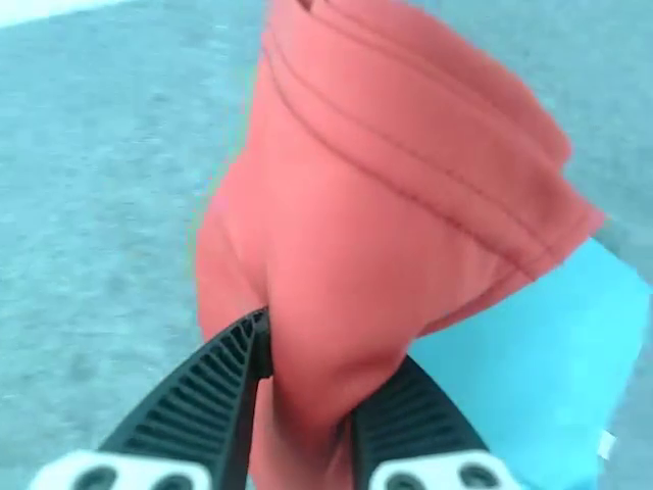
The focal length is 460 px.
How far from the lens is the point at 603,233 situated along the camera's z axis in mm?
340

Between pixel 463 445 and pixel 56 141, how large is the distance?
1.225 ft

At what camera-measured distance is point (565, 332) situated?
9.50 inches

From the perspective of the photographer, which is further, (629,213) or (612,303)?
(629,213)

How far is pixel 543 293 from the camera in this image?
0.798ft

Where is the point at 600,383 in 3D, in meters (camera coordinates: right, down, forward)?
(0.139, 0.073, 0.244)

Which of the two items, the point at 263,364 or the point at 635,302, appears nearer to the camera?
the point at 263,364

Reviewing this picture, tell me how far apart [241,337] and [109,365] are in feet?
0.804

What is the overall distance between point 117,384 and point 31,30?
0.291 meters

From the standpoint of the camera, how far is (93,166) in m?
0.346

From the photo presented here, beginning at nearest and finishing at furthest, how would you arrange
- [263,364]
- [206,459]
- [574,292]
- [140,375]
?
[206,459], [263,364], [574,292], [140,375]

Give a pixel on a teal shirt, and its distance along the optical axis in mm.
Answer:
(541,357), 239 mm

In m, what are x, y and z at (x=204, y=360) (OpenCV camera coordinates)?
(-0.031, 0.027, 0.107)

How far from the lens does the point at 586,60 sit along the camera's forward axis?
368 millimetres

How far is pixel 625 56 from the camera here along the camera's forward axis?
14.52 inches

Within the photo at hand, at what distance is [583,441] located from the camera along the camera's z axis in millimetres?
239

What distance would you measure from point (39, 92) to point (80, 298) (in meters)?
0.168

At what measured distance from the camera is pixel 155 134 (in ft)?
1.153
